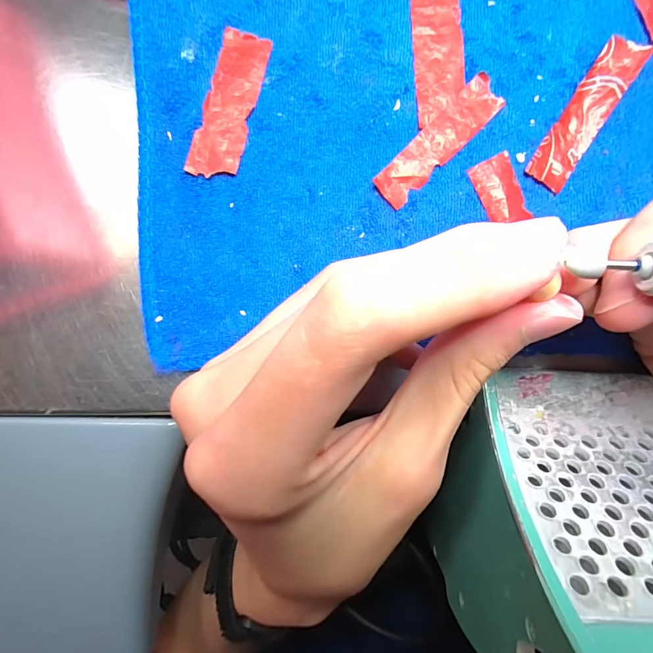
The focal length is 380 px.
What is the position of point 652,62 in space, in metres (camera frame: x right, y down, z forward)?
(0.127, -0.103, 0.147)

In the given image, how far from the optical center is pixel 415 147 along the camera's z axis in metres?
0.148

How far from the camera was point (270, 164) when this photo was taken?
15.2 centimetres

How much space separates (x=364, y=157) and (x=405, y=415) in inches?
4.07

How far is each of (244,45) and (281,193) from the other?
0.195 feet

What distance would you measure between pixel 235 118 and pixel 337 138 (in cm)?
4.1

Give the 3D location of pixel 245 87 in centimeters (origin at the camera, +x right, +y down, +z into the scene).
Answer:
(-3.2, -9.5, 15.0)

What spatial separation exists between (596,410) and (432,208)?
0.099 metres

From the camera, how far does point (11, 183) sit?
0.155 metres

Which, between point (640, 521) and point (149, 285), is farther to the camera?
point (149, 285)

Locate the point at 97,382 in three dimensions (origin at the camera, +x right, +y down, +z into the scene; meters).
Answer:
(-0.096, 0.023, 0.158)

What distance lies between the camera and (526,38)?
0.149 metres

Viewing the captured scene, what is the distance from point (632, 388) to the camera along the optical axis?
0.144m

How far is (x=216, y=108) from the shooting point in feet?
0.490

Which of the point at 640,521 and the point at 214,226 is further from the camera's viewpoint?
the point at 214,226

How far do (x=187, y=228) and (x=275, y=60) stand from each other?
0.075 m

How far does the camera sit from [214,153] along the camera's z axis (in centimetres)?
15.0

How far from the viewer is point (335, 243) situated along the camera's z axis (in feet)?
0.500

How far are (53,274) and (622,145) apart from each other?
0.771 ft

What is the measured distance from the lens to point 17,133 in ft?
0.517
